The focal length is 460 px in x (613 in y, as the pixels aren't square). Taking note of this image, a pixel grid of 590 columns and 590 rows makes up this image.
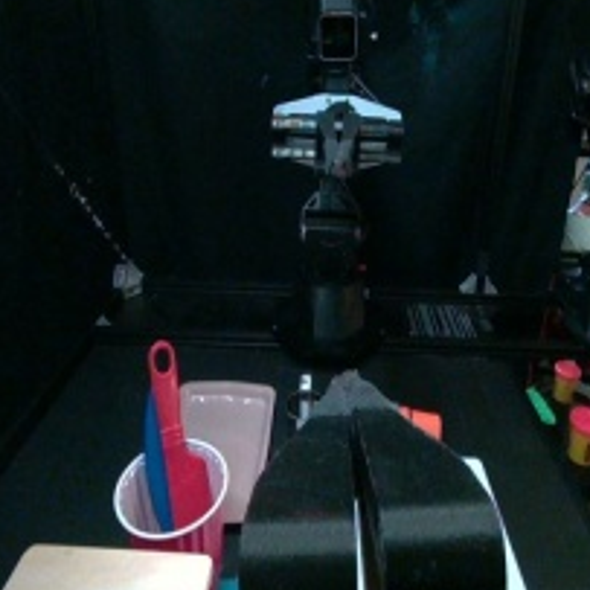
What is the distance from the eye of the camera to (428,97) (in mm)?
817

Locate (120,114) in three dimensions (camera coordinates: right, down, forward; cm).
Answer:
(-31.7, -24.6, 86.0)

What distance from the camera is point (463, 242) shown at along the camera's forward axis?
0.883m

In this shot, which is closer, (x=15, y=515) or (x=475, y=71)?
(x=15, y=515)

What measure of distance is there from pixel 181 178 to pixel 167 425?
58.5 centimetres

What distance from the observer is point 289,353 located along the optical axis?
696 mm

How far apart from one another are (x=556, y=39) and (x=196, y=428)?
0.758 meters

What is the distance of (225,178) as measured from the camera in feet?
2.924

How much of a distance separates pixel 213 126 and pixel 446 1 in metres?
0.440

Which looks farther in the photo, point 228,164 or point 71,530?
point 228,164

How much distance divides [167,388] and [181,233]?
22.70 inches

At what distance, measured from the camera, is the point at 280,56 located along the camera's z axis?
0.828m

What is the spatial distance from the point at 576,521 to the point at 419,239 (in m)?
0.501

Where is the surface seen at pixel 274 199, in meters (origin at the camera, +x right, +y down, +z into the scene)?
(-0.038, -0.138, 0.895)

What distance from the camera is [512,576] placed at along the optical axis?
0.218 ft

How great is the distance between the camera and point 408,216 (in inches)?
34.47

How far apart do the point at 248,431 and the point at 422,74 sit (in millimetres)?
561

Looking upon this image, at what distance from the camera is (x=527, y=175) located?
0.830 meters

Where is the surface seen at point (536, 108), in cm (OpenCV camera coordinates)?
(43.4, -25.2, 80.6)

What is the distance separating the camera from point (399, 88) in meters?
0.819

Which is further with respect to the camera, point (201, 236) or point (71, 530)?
point (201, 236)
